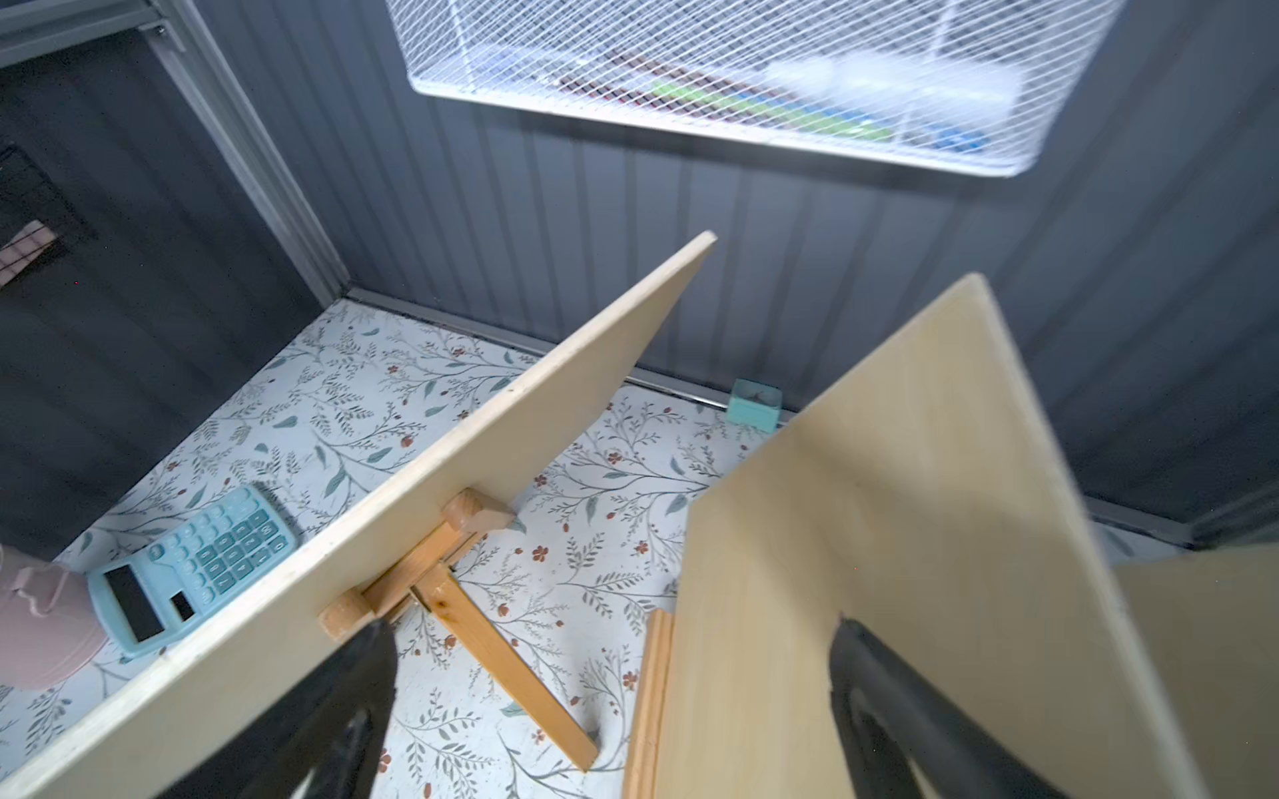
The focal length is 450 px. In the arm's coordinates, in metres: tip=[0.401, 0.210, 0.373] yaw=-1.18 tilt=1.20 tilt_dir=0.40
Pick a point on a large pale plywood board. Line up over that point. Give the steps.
Large pale plywood board: pixel (220, 678)
Where the gripper would land: (635, 776)
Gap right in the image ≈ -0.142 m
Gap up in the image ≈ 0.009 m
Image right, in the arm's axes = (cos(yaw), sin(yaw)) = (cos(-1.18), sin(-1.18)) = (0.381, -0.925)
Image up, in the arm's axes = (-sin(yaw), cos(yaw)) = (0.925, 0.381)
Move = gap right × image right + gap up × image up = -0.142 × (0.381, -0.925) + 0.009 × (0.925, 0.381) = (-0.046, 0.135) m
Goal = tip + move = (0.401, 0.210) + (-0.046, 0.135) = (0.355, 0.345) m
Length of the move = √((-0.046)² + 0.135²) = 0.143 m
Lined up before the move (within 0.02 m)? 0.143 ≥ 0.02, so no
